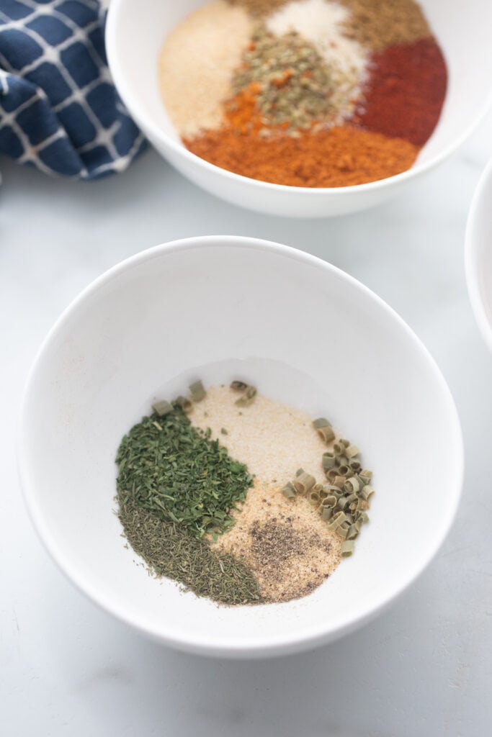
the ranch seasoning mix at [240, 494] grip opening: 9 cm.
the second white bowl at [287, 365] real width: 15 cm.
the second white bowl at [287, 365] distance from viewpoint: 46 cm.
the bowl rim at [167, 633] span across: 14 cm.
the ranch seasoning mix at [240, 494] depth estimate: 44 cm.
